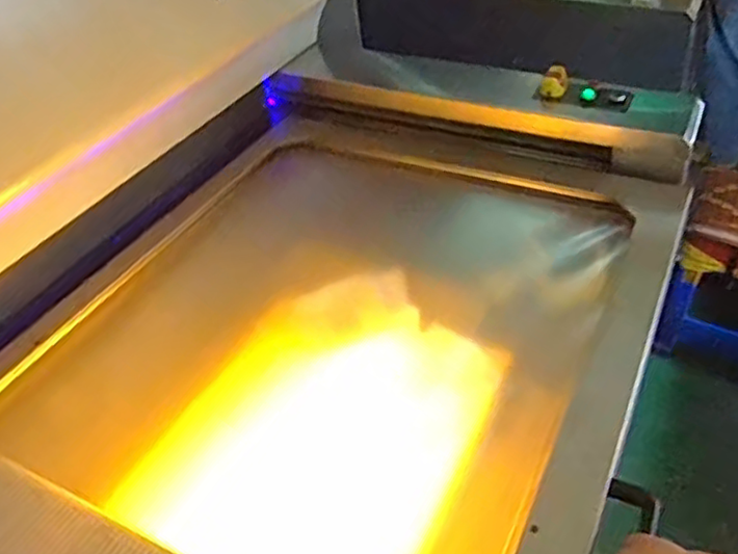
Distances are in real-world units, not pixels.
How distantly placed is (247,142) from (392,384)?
0.611 meters

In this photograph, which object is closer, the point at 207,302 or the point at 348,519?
the point at 348,519

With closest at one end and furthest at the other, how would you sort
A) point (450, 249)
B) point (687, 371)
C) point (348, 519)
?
point (348, 519) → point (450, 249) → point (687, 371)

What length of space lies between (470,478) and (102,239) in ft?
2.419

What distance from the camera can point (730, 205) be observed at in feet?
5.525

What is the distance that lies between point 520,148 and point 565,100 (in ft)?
0.407

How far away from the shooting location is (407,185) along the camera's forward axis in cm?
132.3

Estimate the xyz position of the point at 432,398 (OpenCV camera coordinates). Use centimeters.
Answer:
(10.1, 18.6, 106.6)

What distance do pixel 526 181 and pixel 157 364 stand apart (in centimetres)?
71.3

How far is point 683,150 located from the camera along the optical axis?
43.70 inches

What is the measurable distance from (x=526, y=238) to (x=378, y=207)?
302 mm

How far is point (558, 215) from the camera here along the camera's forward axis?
1185 millimetres

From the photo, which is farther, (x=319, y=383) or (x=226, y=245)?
(x=226, y=245)

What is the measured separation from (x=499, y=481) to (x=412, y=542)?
0.151 m

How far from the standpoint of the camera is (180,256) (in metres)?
1.308

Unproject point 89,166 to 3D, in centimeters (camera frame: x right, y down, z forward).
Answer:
(-42.5, -17.2, 109.9)

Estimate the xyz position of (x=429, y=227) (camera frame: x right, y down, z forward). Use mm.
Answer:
(117, -95, 1284)

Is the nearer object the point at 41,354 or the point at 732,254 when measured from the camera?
the point at 41,354

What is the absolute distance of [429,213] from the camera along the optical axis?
1.291 metres

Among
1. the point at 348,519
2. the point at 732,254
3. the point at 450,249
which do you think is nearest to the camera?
the point at 348,519

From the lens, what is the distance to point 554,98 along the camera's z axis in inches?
48.78

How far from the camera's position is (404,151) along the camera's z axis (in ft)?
4.453

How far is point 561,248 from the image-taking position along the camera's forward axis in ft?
3.922
